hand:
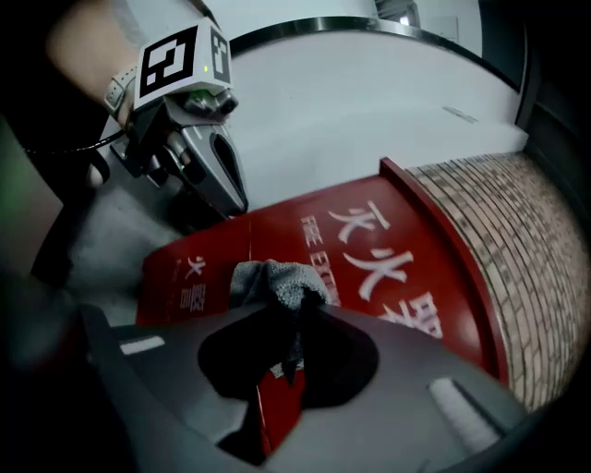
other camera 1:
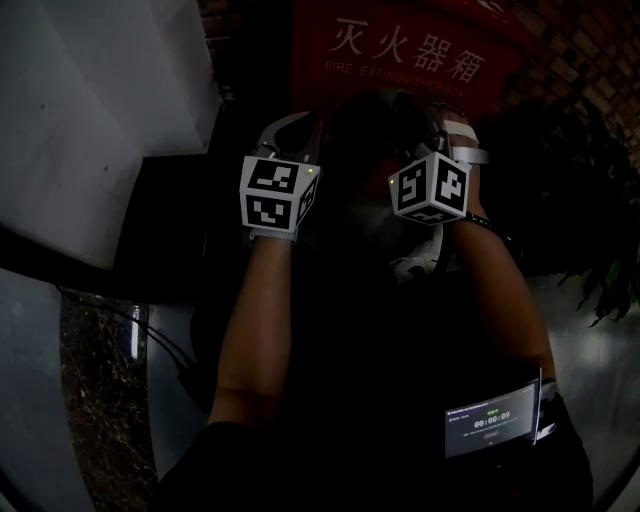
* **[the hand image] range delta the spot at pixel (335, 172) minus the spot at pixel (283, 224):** 23.9cm
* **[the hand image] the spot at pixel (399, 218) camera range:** 14.2cm
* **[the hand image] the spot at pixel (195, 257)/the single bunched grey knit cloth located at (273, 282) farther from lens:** The spot at pixel (195, 257)
